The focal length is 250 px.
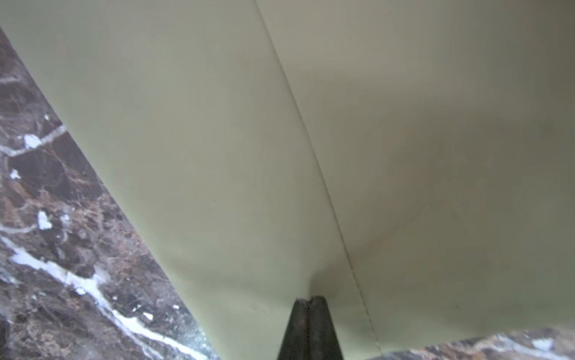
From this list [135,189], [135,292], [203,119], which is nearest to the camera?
[203,119]

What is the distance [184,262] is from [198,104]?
0.070 metres

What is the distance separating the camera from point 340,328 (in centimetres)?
11.0

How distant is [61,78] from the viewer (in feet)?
0.370

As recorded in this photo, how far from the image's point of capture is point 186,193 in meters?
0.111

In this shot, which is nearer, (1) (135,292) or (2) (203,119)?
(2) (203,119)

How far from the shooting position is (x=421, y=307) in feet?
0.321

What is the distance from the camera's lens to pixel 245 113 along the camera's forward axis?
0.093 m

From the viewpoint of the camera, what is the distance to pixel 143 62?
0.322ft

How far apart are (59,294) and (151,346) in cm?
6.0

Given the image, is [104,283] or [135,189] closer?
[135,189]

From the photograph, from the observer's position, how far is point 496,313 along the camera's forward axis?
91mm

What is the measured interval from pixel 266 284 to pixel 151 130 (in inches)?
3.09

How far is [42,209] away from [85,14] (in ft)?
0.320

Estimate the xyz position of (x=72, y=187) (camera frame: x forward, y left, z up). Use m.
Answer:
(0.132, 0.104, -0.003)

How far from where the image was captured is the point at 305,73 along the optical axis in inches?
3.27

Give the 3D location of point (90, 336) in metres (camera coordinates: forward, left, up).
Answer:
(0.157, 0.112, -0.084)

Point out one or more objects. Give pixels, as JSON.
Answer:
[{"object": "skirt", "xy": [416, 104]}]
